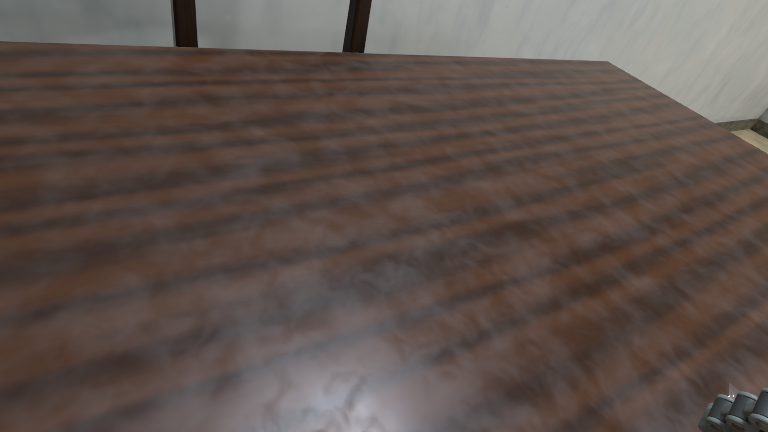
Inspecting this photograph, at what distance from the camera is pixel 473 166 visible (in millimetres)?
599

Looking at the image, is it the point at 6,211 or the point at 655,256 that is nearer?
the point at 6,211

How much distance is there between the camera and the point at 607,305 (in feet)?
1.47

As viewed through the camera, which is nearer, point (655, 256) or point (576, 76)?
point (655, 256)

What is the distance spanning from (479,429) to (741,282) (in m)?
0.46

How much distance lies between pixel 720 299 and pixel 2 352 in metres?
0.71

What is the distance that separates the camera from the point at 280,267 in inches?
15.17

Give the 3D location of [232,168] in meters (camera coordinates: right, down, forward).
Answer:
(-0.175, -0.055, 0.474)

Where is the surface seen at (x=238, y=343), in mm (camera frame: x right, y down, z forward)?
(-114, 100, 322)

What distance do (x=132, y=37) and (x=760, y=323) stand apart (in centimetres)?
134.6

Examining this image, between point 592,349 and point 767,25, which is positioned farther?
point 767,25

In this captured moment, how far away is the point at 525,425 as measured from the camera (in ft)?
1.07

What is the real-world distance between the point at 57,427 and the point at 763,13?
349.0cm

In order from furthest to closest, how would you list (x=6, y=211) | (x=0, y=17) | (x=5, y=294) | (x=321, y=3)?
(x=321, y=3) > (x=0, y=17) > (x=6, y=211) > (x=5, y=294)

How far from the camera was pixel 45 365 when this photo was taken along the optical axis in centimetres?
27.9

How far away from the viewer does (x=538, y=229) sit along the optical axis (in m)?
0.52

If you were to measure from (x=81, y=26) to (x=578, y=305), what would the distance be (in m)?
1.20

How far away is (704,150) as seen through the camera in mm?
860

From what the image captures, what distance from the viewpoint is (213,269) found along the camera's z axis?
0.37 m

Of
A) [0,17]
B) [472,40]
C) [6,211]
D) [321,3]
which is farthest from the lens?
[472,40]

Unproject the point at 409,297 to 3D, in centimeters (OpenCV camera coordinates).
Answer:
(2.5, 7.8, 39.4)

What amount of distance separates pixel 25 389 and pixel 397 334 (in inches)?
10.35

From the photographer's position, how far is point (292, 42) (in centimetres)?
123.3
